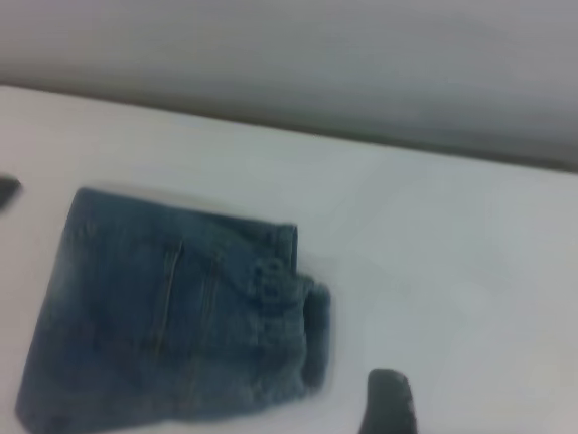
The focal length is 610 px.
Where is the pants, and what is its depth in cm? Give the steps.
Position in the image: (162, 312)
Opposite edges: (165, 419), (202, 211)
Size in pixels = √((202 - 165)² + (419 - 211)²) = 211 px
True size ≈ 20.6 cm
Depth = focal length · true size / size in pixels = 610 · 20.6 / 211 = 59.6 cm
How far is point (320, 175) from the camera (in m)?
0.667
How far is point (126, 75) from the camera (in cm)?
77.5
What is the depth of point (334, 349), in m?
0.594
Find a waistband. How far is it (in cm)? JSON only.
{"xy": [292, 323], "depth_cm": 54.4}
